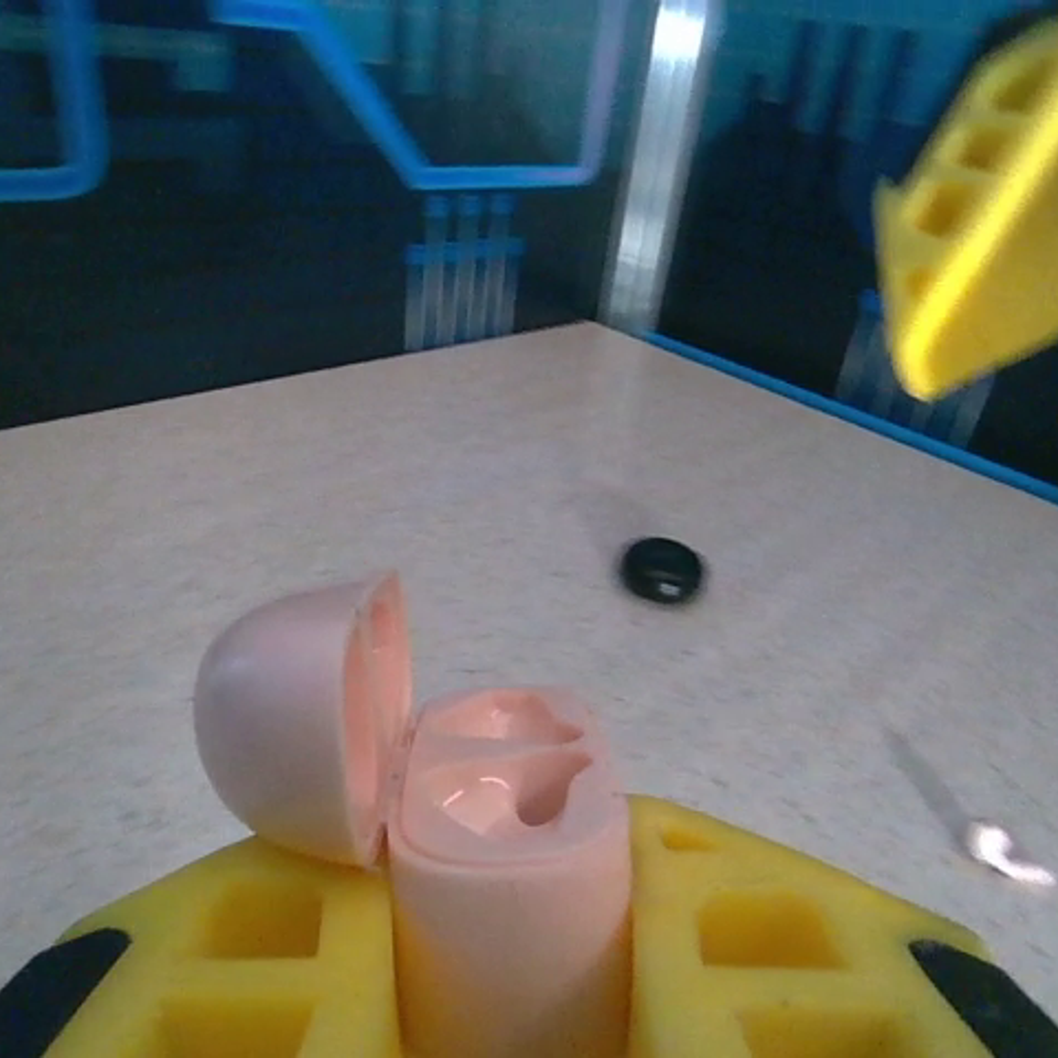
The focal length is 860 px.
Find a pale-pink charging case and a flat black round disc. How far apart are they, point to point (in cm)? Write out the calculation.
Pale-pink charging case: at (501, 849), depth ≈ 6.3 cm
Flat black round disc: at (662, 569), depth ≈ 45.9 cm
Gap across the image ≈ 8.4 cm
Depth gap = 45.9 - 6.3 = 39.6 cm
Total distance = √(gap across the image² + depth gap²) = √(8.4² + 39.6²) = 40.5 cm
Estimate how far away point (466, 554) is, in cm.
48.7
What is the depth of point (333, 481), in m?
0.546
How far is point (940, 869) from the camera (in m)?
0.327
